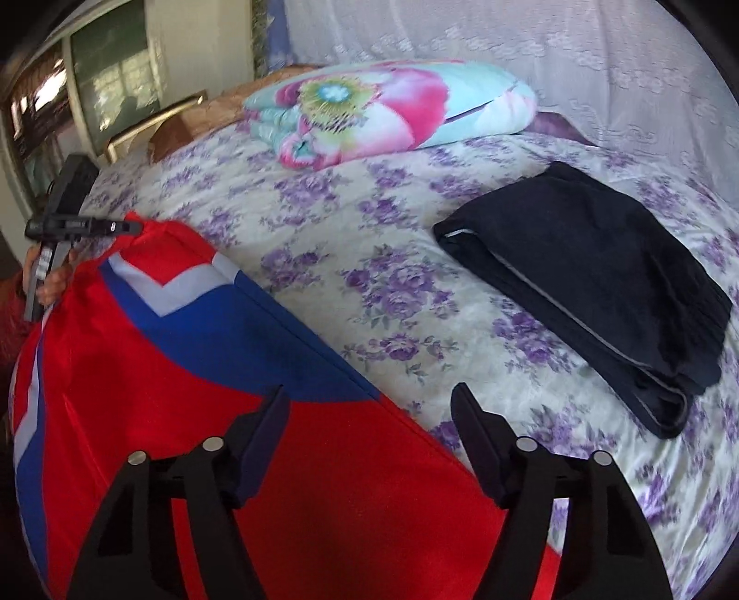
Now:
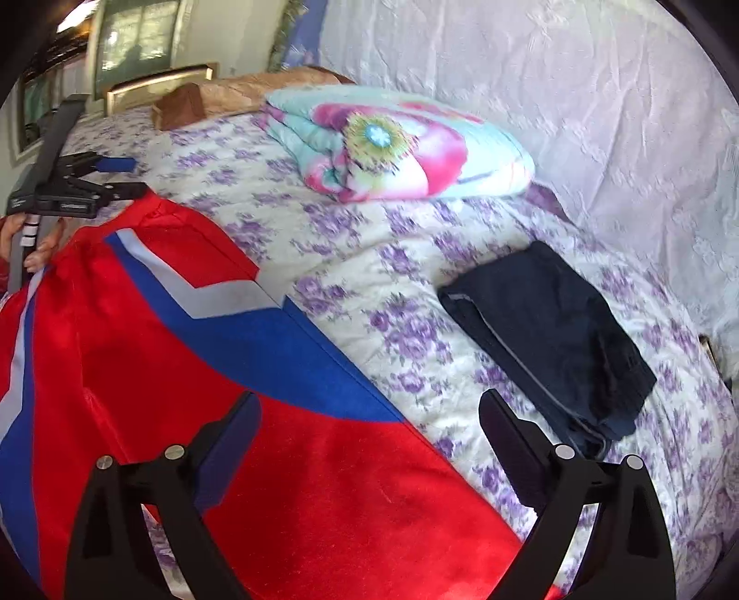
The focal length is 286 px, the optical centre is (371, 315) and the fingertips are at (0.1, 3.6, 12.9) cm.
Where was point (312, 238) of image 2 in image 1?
[283, 212]
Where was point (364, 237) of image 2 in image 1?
[343, 198]
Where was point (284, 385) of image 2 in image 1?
[242, 371]
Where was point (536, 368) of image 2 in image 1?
[579, 307]
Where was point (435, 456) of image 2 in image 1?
[428, 448]
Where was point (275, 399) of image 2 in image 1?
[235, 388]
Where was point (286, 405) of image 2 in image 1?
[245, 393]
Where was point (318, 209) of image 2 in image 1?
[290, 183]
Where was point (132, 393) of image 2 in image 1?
[112, 400]
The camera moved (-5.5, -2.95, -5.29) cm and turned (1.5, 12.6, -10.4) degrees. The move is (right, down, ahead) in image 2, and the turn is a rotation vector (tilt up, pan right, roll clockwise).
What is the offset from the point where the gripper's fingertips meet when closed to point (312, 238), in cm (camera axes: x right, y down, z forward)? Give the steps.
Same point in image 1: (283, 212)
Lens distortion: small
Corrected for the turn = (283, 212) rotated by (-1.5, -12.6, 10.4) degrees = (232, 190)
Parallax in x = 232 - 312 = -80 px
Pixels from centre = 232 - 371 = -139 px
Depth = (focal length × move right - pixels from centre × move ahead) / parallax = (286 × (-5.5) - (-139) × (-5.29)) / (-80) = (-1573 - 735.31) / (-80) = -2308.31 / (-80) = 28.9 cm
Right of the camera ≈ -6.2 cm
Down from the camera ≈ -8.1 cm
From the fingertips = (right, down, depth) - fingertips = (-6.2, -8.1, 28.9) - (0.1, 3.6, 12.9) = (-6.3, -11.7, 16.0) cm
Would the fingertips close on that exact spot? no
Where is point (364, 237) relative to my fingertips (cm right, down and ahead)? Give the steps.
Same point in image 1: (343, 198)
Lens distortion: small
Corrected for the turn = (343, 198) rotated by (-1.5, -12.6, 10.4) degrees = (300, 193)
Parallax in x = 300 - 364 = -64 px
Pixels from centre = 300 - 371 = -71 px
Depth = (focal length × move right - pixels from centre × move ahead) / parallax = (286 × (-5.5) - (-71) × (-5.29)) / (-64) = (-1573 - 375.59) / (-64) = -1948.59 / (-64) = 30.4 cm
Right of the camera ≈ -0.8 cm
Down from the camera ≈ -8.5 cm
From the fingertips = (right, down, depth) - fingertips = (-0.8, -8.5, 30.4) - (0.1, 3.6, 12.9) = (-0.9, -12.1, 17.5) cm
Would the fingertips close on that exact spot? no
